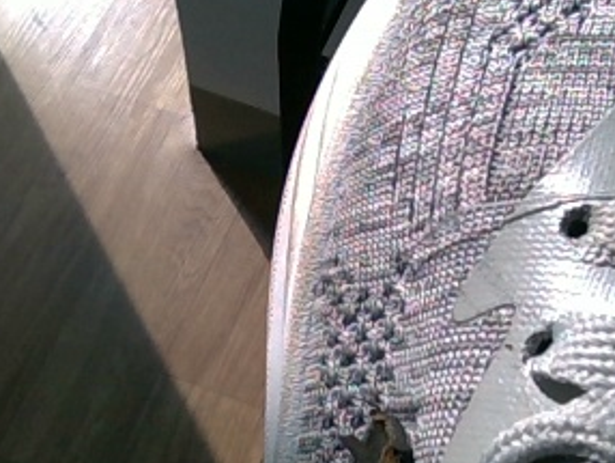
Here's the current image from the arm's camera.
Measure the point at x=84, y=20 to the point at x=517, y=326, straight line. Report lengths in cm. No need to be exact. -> 87 cm
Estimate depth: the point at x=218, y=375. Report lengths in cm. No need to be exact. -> 73 cm
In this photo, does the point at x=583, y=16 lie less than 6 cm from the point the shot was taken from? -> No
